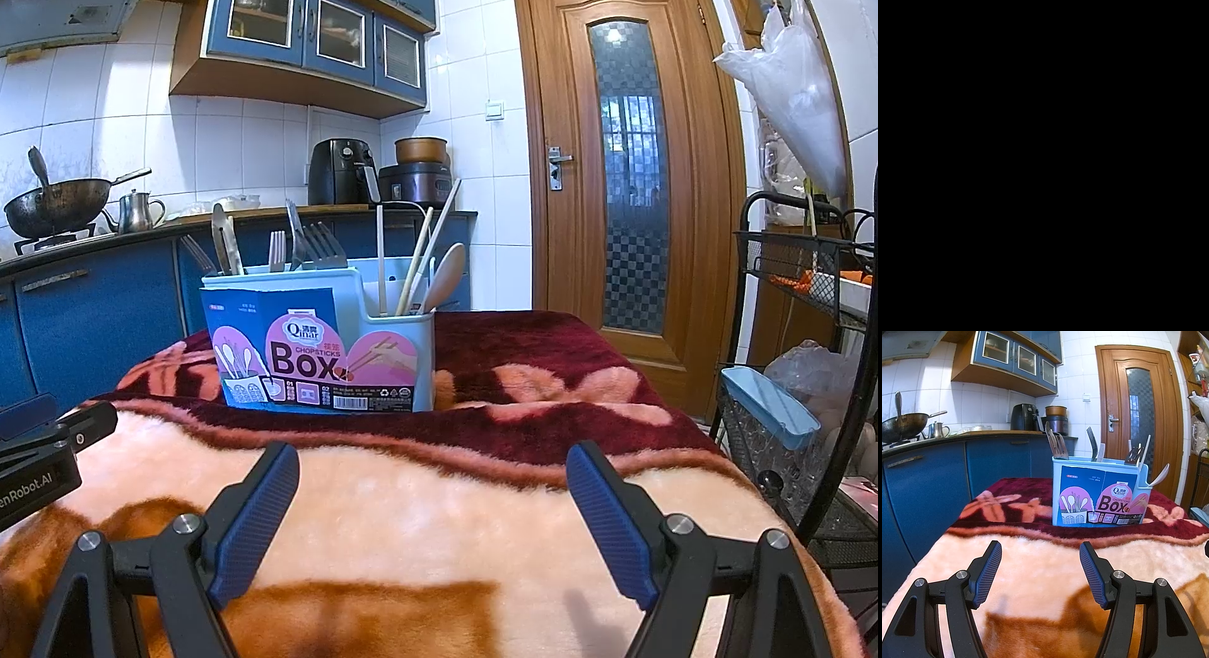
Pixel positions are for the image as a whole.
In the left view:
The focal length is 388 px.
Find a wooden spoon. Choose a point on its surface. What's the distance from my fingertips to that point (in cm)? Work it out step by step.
Where the fingertips would meet: at (433, 447), depth ~ 12.9 cm
Wooden spoon: at (445, 278), depth ~ 24.9 cm
Forward = object depth - fingertip depth = 24.9 - 12.9 = 12.0 cm
Right of the fingertips ~ 0.8 cm
Down from the fingertips ~ -7.7 cm
Distance = sqrt(forward**2 + right**2 + down**2) = sqrt(12.0**2 + 0.8**2 + (-7.7)**2) = 14.3 cm
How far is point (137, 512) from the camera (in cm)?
16.1
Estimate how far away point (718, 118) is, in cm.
92.2
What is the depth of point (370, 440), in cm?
24.8
